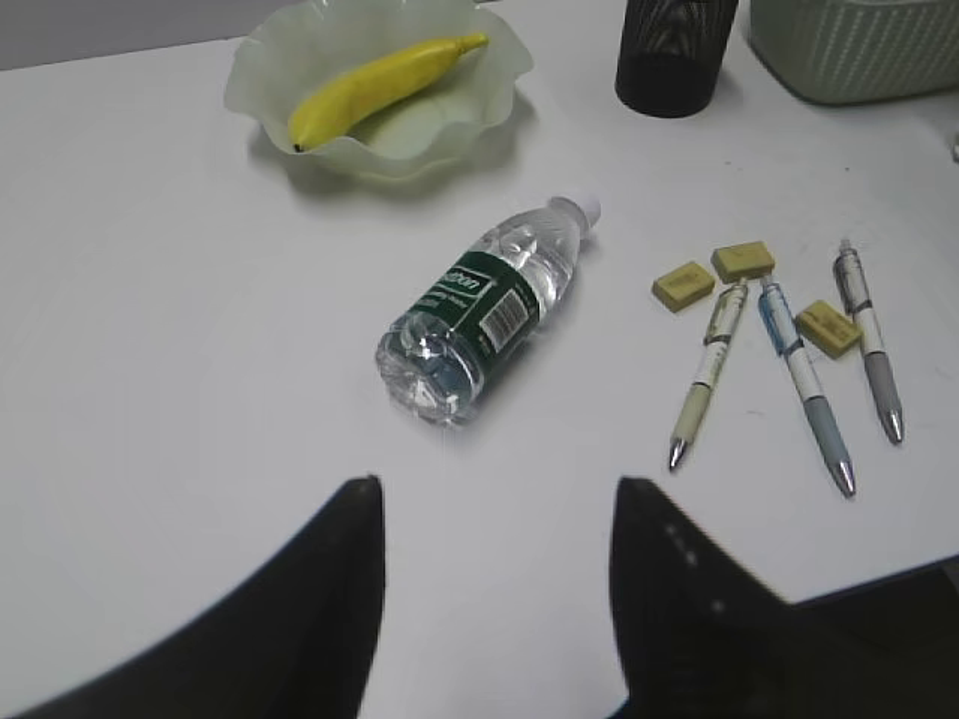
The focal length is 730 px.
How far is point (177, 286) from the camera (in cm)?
46.6
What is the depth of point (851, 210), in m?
0.503
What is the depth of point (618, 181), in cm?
52.5
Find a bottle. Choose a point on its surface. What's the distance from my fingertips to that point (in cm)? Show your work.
Where the fingertips would meet: pixel (496, 550), depth ~ 12.0 cm
Bottle: pixel (483, 310), depth ~ 38.0 cm
Forward = object depth - fingertip depth = 38.0 - 12.0 = 26.0 cm
Right of the fingertips ~ -0.1 cm
Down from the fingertips ~ -4.7 cm
Distance = sqrt(forward**2 + right**2 + down**2) = sqrt(26.0**2 + (-0.1)**2 + (-4.7)**2) = 26.4 cm
